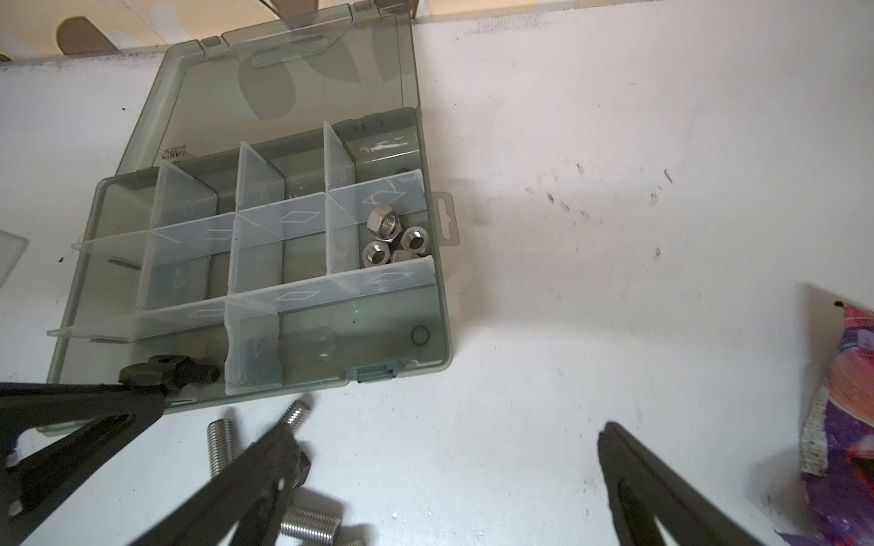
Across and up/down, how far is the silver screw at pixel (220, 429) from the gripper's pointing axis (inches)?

6.8 in to the left / 4.7 in down

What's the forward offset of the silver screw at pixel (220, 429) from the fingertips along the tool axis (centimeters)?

around 9.5 cm

